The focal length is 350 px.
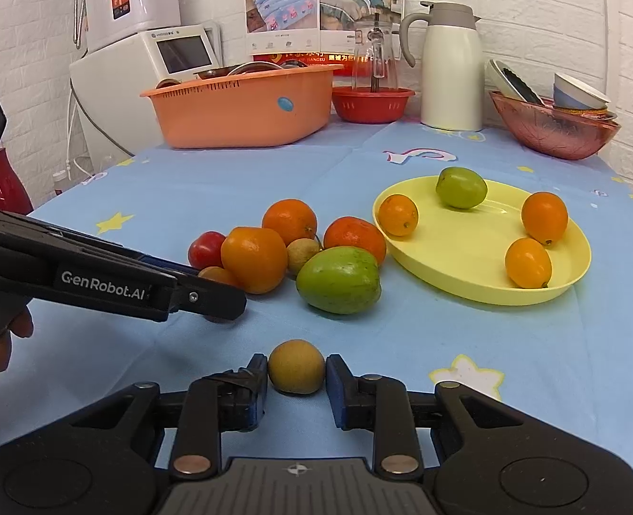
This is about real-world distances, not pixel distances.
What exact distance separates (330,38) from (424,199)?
0.592 meters

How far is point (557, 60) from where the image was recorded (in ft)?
1.720

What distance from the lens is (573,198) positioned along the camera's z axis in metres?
0.339

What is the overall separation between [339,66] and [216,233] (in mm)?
444

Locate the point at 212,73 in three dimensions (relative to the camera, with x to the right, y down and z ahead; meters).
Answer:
(-0.169, -0.311, 0.521)

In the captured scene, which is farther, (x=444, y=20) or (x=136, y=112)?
(x=136, y=112)

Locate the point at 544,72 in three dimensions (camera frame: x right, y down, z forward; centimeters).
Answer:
(48.1, -39.1, 55.5)

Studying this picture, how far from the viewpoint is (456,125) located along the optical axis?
1.980ft

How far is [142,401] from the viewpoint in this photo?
7.5cm

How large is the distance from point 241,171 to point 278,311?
0.272 metres

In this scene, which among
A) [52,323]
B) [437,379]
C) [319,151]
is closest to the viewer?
[437,379]

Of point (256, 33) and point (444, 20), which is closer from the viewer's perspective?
point (444, 20)

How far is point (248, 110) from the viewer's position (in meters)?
0.477

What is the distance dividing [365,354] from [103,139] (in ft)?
3.423

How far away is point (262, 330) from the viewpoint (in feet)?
0.635

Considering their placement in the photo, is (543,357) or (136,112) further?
(136,112)

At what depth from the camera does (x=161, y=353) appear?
7.09 inches

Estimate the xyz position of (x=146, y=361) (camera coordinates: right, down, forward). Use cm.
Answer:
(-9.4, 5.7, 17.5)

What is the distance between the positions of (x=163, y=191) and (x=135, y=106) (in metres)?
0.544

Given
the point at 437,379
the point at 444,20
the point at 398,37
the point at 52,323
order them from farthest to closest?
1. the point at 398,37
2. the point at 444,20
3. the point at 52,323
4. the point at 437,379

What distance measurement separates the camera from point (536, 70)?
561 millimetres

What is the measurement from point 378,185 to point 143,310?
0.953 ft

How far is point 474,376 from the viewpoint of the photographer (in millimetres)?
158
